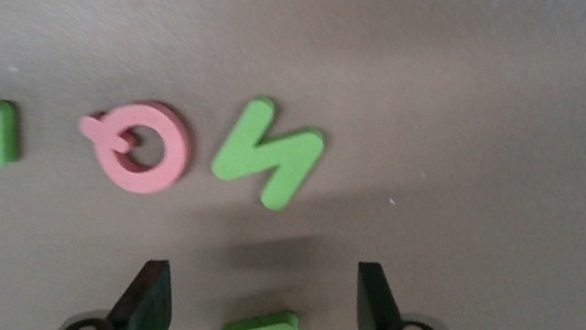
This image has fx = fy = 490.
1. If this photo were flipped top-to-bottom, on which side would the pink letter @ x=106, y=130 appear, right or left?
Left
2. Which way should I slide the picture under the crop box to centre the pink letter, right or left?
Right
